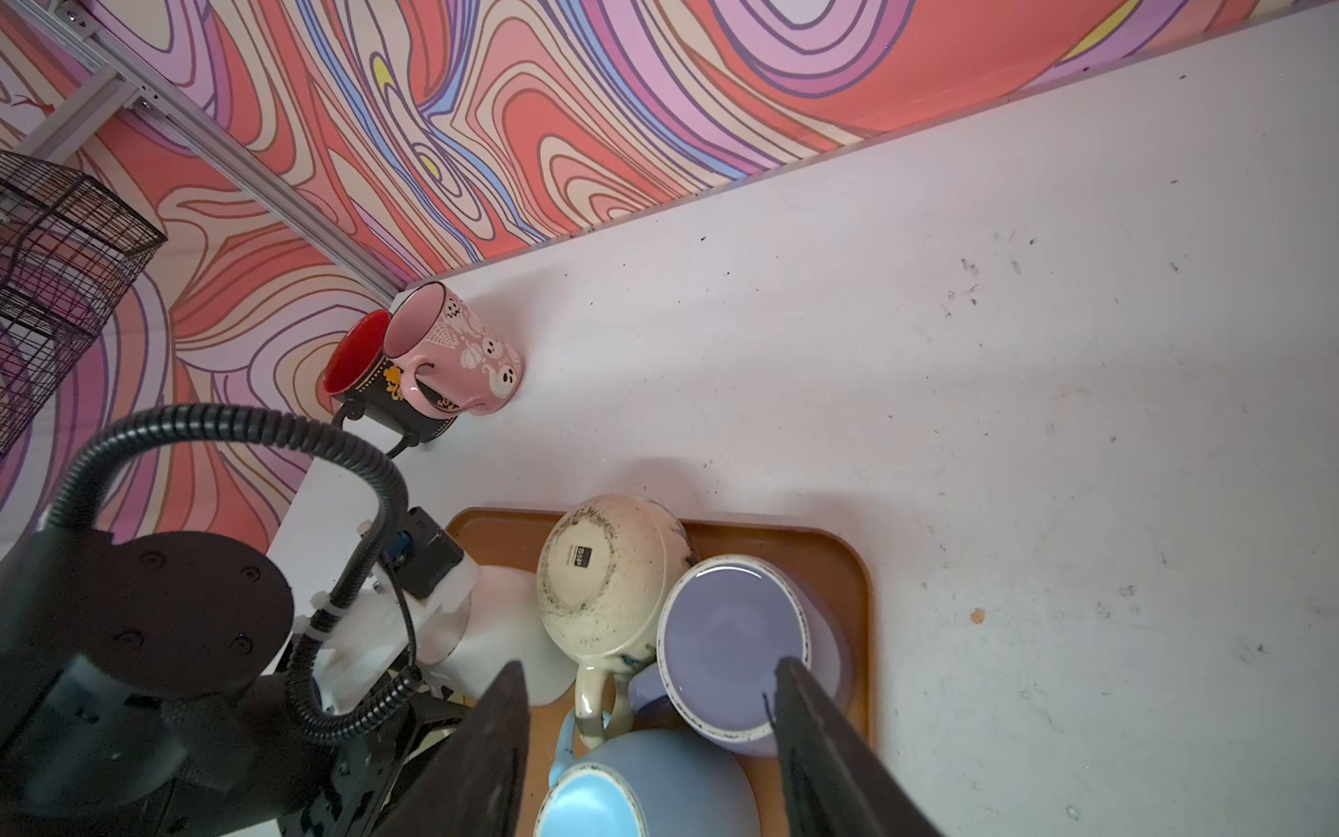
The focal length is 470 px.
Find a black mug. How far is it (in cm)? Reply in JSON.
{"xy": [374, 376], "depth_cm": 48.5}
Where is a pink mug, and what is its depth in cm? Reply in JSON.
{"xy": [448, 353], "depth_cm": 45.3}
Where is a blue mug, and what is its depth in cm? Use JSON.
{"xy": [653, 782], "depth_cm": 21.0}
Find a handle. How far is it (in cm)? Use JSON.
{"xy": [411, 390], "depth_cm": 43.3}
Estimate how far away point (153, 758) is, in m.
0.160
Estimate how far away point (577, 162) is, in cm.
56.7
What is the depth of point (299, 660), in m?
0.222
